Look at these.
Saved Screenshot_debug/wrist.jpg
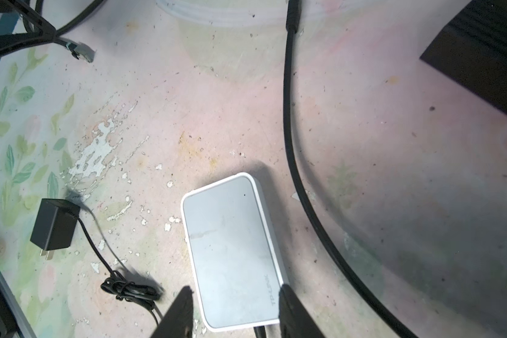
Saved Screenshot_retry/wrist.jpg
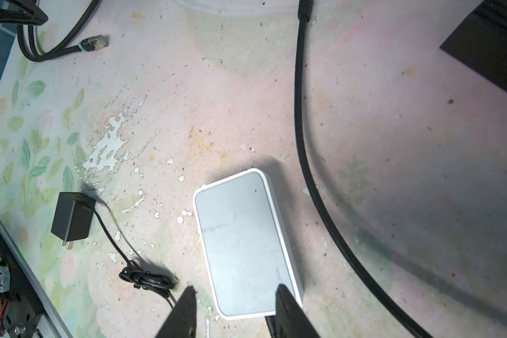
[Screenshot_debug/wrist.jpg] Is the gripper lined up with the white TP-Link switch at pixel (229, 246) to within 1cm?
nope
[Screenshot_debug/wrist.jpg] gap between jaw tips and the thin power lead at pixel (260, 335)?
8.6cm
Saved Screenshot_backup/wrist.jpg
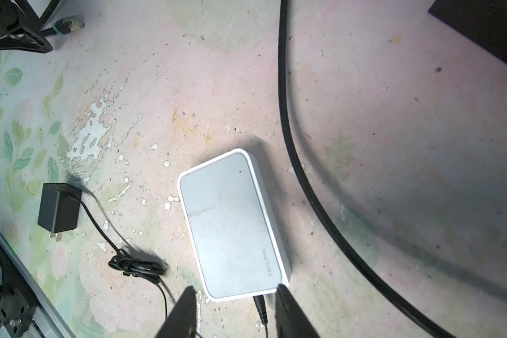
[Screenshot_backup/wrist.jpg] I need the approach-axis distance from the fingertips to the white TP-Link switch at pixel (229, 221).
6.8cm
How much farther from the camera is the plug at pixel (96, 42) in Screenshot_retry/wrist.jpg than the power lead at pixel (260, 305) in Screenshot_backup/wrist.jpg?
11.2cm
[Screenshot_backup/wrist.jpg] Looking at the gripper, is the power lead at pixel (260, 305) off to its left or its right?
right
